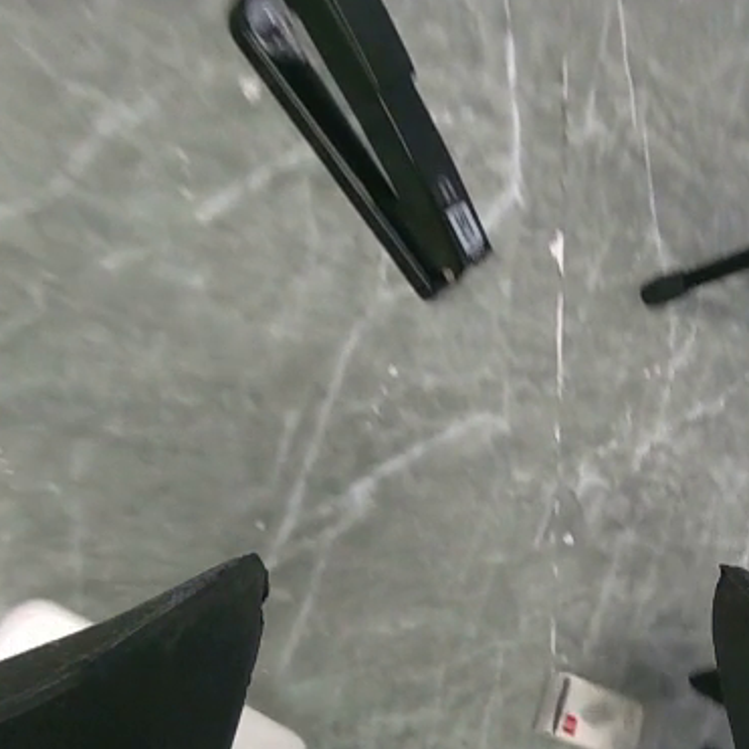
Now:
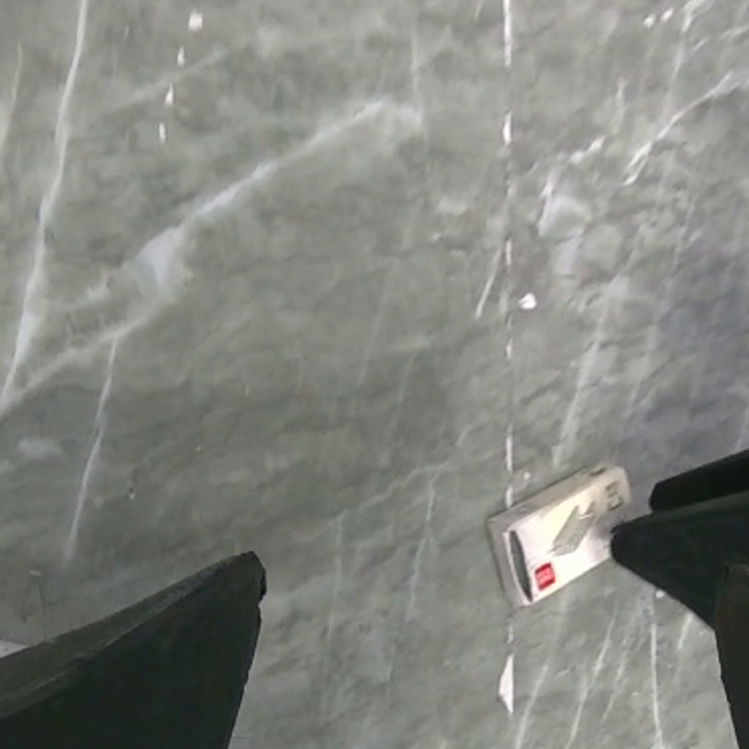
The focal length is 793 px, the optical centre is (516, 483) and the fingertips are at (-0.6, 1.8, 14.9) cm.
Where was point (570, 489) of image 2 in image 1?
[593, 678]
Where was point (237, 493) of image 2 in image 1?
[382, 641]
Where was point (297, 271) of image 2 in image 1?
[431, 507]
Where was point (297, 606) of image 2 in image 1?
[409, 726]
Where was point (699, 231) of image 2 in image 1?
[684, 502]
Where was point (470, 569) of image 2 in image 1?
[523, 721]
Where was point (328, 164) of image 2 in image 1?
[453, 447]
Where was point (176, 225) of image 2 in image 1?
[369, 475]
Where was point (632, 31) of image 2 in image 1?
[636, 379]
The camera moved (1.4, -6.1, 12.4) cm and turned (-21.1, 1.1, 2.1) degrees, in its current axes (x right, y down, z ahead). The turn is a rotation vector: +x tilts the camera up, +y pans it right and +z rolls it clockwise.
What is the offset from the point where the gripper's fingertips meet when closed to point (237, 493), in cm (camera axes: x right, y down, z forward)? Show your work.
Same point in image 1: (382, 641)
Lens distortion: small
With the camera's turn undone = (382, 641) rotated by (21.1, -1.1, -2.1) degrees = (367, 351)
Parallax in y = 351 − 493 = -142 px
Pixels from centre = 351 − 483 = -132 px
Depth = (focal length × move down − pixels from centre × move ahead) / parallax = (793 × (-6.1) − (-132) × 12.4) / (-142) = (-4837.3 − (-1636.8)) / (-142) = -3200.5 / (-142) = 22.5 cm
Right of the camera = (x − centre x) × depth / focal length = (237 − 516) × 22.5 / 793 = -7.9 cm
Down from the camera = (y − centre y) × depth / focal length = (493 − 483) × 22.5 / 793 = 0.3 cm
Offset = (right, down, depth) − fingertips = (-7.9, 0.3, 22.5) − (-0.6, 1.8, 14.9) = (-7.3, -1.5, 7.6) cm
Between the fingers? no
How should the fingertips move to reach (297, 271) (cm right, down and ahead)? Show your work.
Same point in image 1: (431, 507)
Lens distortion: small
With the camera's turn undone = (431, 507) rotated by (21.1, -1.1, -2.1) degrees = (405, 208)
Parallax in x = 405 − 297 = 108 px
Pixels from centre = 405 − 516 = -111 px
Depth = (focal length × move right − pixels from centre × move ahead) / parallax = (793 × 1.4 − (-111) × 12.4) / 108 = (1110.2 − (-1376.4)) / 108 = 2486.6 / 108 = 23.0 cm
Right of the camera = (x − centre x) × depth / focal length = (297 − 516) × 23.0 / 793 = -6.4 cm
Down from the camera = (y − centre y) × depth / focal length = (271 − 483) × 23.0 / 793 = -6.1 cm
Offset = (right, down, depth) − fingertips = (-6.4, -6.1, 23.0) − (-0.6, 1.8, 14.9) = (-5.8, -7.9, 8.1) cm
Between the fingers? no
